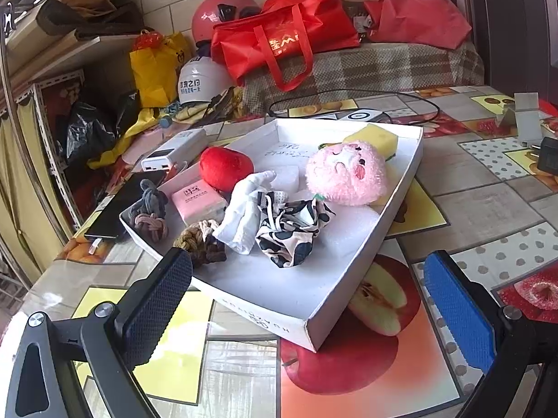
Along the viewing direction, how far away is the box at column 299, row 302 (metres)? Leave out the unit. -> 0.186
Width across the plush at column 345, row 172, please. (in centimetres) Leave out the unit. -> 6.7
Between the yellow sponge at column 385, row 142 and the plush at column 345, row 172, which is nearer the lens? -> plush
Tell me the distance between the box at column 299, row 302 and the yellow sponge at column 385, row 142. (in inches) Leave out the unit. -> 7.3
